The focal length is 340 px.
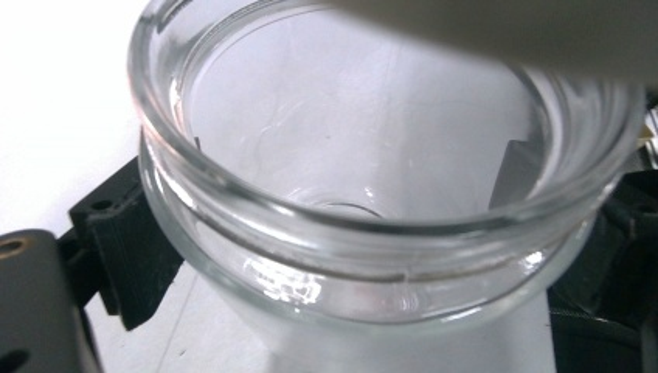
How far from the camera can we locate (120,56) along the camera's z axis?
10.61 inches

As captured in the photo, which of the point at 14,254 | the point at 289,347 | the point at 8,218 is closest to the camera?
the point at 14,254

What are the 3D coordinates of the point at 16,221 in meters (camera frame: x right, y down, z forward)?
(-0.183, 0.020, 0.196)

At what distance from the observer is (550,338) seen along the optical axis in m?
0.187

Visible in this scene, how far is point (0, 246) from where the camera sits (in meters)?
0.068

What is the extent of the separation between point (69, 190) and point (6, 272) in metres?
0.180

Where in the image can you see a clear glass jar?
[373, 233]

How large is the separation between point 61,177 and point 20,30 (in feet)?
0.528

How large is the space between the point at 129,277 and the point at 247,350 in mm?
120

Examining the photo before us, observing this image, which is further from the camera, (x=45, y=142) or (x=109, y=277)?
(x=45, y=142)

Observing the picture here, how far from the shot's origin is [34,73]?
0.830ft

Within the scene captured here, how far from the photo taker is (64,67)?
0.258m

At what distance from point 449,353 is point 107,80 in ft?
0.982

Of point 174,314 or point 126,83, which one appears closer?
point 174,314

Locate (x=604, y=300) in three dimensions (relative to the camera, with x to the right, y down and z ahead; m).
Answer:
(0.057, 0.024, 0.070)

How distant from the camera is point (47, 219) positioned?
0.648ft

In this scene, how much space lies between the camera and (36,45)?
0.268 meters

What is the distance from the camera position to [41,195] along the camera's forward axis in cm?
20.5
